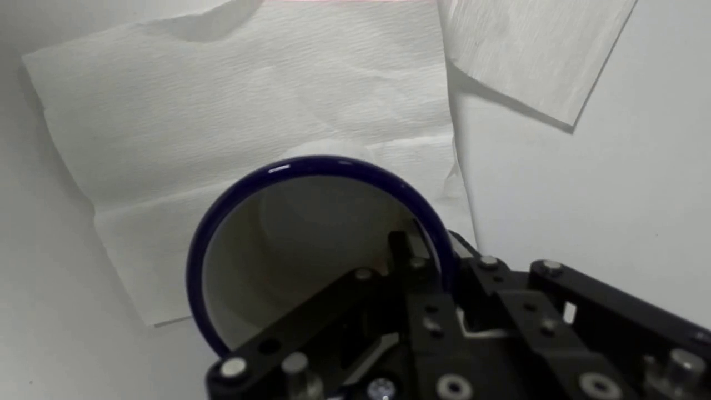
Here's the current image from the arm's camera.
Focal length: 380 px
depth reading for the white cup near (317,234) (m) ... 0.199
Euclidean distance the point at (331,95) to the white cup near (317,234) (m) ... 0.072
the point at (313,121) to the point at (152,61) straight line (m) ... 0.084
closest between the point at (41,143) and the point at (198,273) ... point at (198,273)
